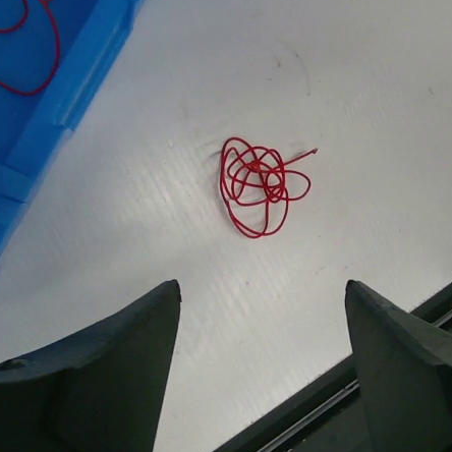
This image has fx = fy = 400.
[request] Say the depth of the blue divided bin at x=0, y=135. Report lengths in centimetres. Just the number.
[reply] 22.3
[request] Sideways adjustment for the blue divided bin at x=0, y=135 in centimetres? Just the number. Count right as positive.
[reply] -14.9
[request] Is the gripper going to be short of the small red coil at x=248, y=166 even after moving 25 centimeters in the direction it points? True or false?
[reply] false
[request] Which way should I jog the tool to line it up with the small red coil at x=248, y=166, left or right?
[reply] left
